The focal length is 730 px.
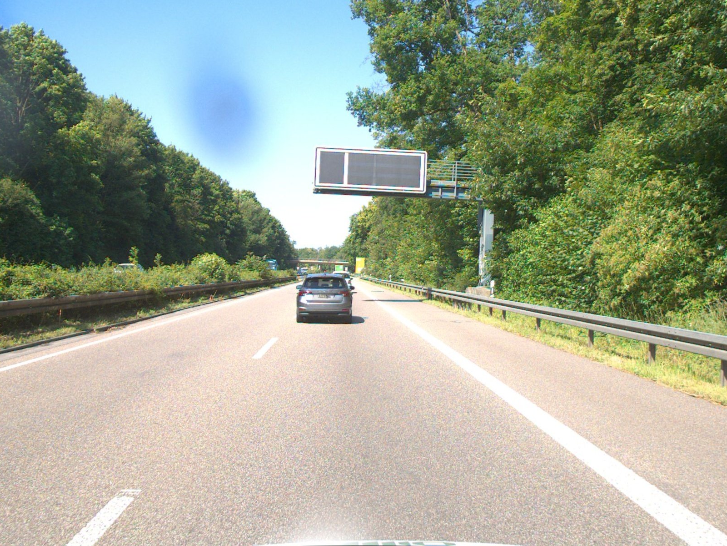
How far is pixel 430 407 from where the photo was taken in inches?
329

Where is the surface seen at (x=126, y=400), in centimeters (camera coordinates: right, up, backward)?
(-278, -142, -858)

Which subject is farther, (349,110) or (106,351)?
(349,110)

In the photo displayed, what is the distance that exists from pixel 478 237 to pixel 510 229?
23.7ft

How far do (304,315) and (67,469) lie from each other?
15234mm

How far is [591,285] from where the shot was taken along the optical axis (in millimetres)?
19844

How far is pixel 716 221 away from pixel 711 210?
1026 mm

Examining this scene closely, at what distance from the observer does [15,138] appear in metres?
62.3

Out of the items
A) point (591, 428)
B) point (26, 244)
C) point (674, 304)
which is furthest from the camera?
point (26, 244)

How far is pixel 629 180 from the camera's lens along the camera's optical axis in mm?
20546

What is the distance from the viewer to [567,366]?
1219 cm

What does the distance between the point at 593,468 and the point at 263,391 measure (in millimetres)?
4642

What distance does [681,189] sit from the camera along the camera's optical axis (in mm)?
16058

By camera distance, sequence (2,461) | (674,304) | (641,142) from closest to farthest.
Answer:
(2,461)
(674,304)
(641,142)

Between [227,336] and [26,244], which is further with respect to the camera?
[26,244]

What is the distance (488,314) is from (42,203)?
48.4 meters

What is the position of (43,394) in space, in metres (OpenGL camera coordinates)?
(-3.87, -1.40, -8.86)

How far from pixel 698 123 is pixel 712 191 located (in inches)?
105

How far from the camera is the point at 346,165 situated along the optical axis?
36.3 metres

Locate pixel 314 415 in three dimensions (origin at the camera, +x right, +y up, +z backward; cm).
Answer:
(-52, -145, -786)

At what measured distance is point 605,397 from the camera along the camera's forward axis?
30.0 feet

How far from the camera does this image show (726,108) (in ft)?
42.1

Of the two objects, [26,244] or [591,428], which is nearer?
[591,428]
